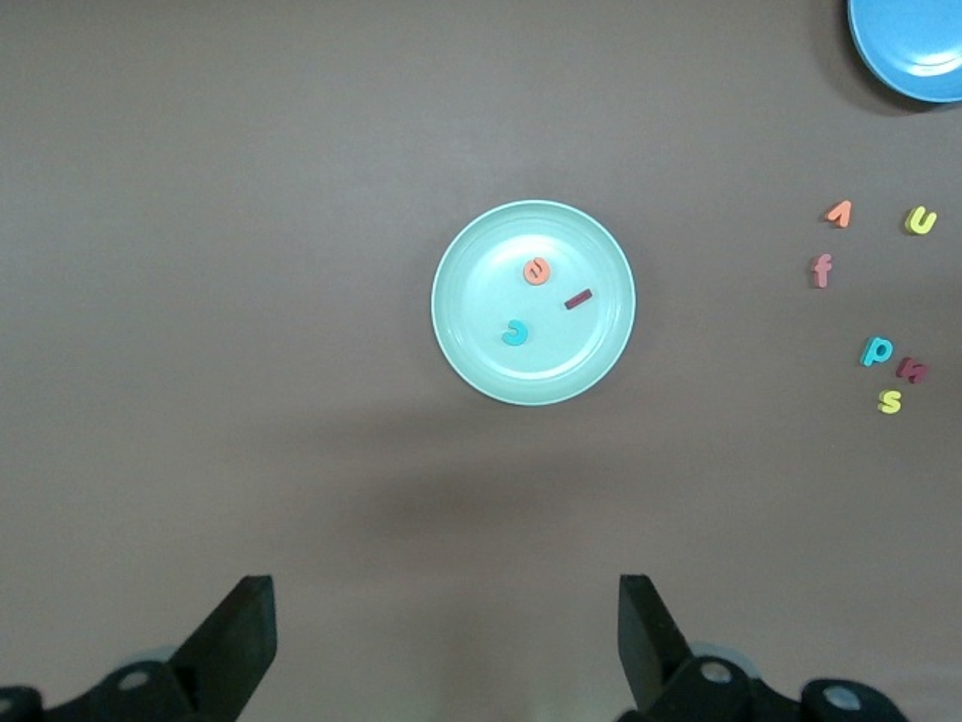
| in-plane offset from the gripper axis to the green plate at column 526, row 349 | right by 51 mm / up by 43 mm |
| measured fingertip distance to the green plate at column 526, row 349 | 435 mm |
